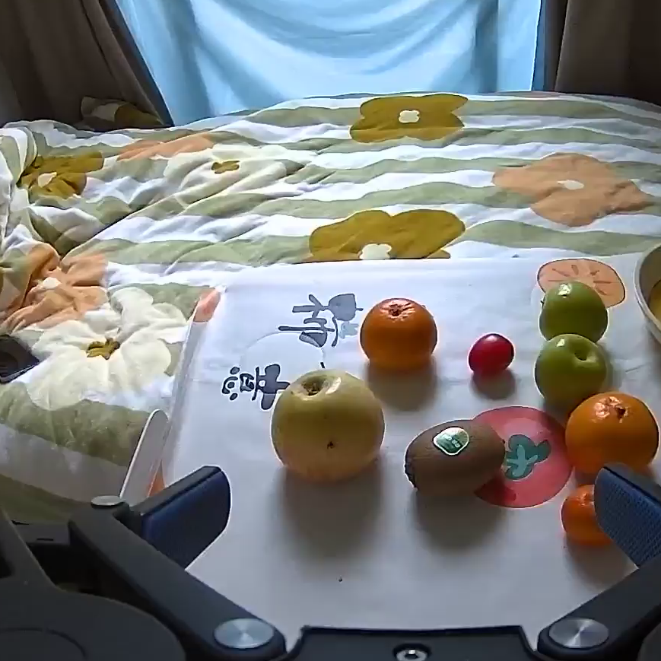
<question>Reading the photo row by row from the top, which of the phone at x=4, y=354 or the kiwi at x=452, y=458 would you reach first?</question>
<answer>the phone</answer>
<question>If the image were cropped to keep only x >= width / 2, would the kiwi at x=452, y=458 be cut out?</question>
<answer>no</answer>
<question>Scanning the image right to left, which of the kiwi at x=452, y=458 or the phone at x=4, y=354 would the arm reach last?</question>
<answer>the phone</answer>
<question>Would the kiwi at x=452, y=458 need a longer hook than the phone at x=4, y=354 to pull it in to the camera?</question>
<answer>no</answer>
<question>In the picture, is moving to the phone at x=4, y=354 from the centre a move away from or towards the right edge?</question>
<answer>away from</answer>
